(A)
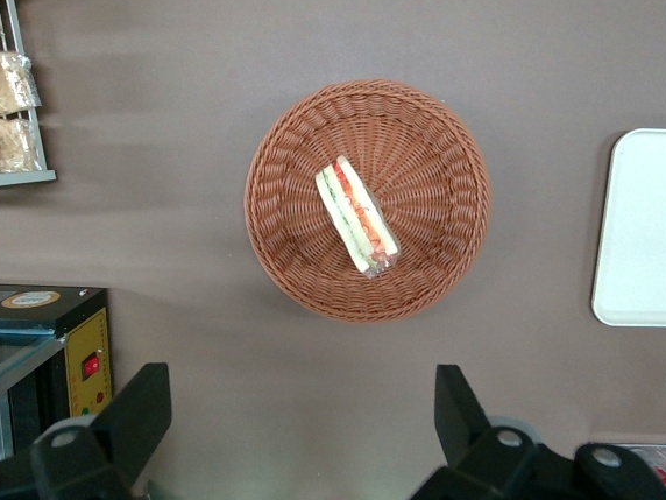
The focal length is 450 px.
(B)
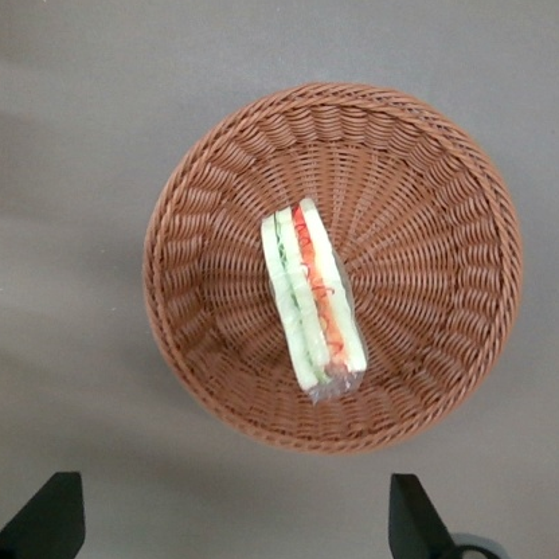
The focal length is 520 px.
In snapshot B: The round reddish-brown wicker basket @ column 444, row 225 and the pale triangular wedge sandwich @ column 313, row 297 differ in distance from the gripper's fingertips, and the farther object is the round reddish-brown wicker basket.
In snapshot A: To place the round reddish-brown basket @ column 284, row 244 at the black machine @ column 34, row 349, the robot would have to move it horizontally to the left in the image.
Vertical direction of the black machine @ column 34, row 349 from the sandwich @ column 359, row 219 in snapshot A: down
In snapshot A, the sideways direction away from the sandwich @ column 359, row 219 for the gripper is left.
